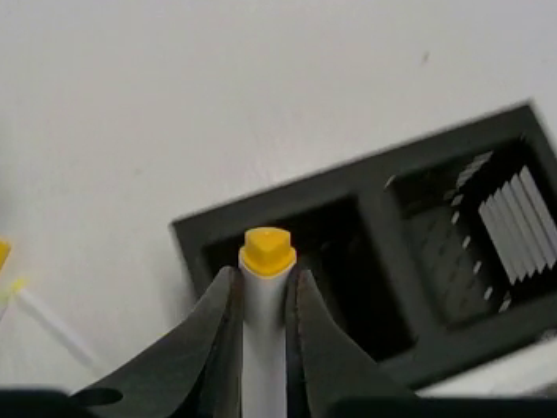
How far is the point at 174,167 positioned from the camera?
0.427m

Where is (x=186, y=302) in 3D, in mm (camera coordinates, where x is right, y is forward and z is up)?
(-59, 403, -60)

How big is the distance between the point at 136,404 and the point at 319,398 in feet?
0.071

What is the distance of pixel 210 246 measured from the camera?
28.4 centimetres

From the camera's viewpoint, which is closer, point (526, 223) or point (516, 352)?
point (516, 352)

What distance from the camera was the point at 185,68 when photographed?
1.468 feet

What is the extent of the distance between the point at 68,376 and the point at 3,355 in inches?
1.71

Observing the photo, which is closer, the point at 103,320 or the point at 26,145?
the point at 103,320

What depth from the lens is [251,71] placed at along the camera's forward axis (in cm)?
44.8

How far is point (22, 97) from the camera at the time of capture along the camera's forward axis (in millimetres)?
439

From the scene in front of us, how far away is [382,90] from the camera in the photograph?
17.56 inches

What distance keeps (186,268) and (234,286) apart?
15.0 centimetres

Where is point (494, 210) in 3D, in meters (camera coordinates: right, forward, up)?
(0.125, 0.354, -0.001)

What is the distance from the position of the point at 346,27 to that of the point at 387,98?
0.209 ft

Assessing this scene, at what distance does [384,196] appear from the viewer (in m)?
0.291

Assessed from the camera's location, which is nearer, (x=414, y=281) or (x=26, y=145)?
(x=414, y=281)

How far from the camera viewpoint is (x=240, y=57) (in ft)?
1.479

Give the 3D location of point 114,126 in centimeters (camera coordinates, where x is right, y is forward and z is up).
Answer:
(-11.4, 43.4, 5.7)

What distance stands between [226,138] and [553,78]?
0.246 m

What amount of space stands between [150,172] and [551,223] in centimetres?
25.7

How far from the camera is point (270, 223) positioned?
288 mm

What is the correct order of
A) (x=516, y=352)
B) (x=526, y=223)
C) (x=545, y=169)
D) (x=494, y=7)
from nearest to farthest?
(x=516, y=352), (x=545, y=169), (x=526, y=223), (x=494, y=7)

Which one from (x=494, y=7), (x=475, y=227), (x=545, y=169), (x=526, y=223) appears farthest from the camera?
(x=494, y=7)
